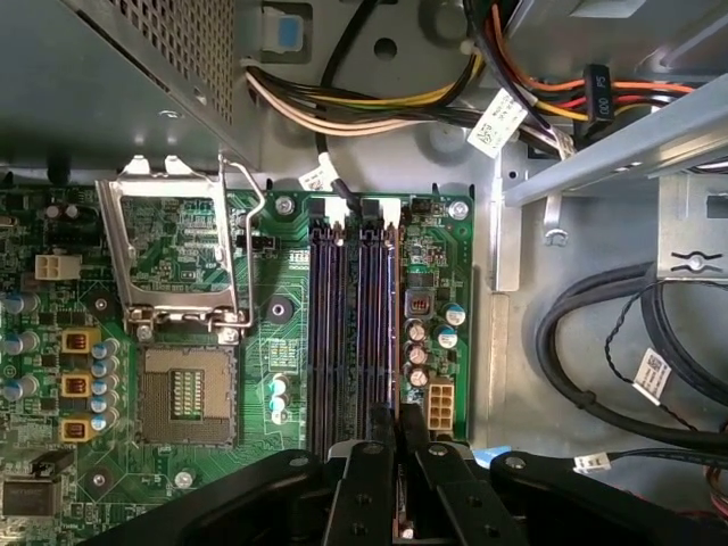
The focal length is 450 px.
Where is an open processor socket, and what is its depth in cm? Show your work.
Location: (188, 393)
Edges: (141, 394), (236, 396)
Apparent size = √((236 - 141)² + (396 - 394)²) = 95 px
True size ≈ 3.9 cm
Distance from the camera = focal length · true size / apparent size = 450 · 3.9 / 95 = 18.5 cm
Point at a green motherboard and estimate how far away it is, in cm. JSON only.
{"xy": [172, 286], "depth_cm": 18.5}
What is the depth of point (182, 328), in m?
0.185
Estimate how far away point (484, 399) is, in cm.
20.0
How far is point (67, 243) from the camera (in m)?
0.185
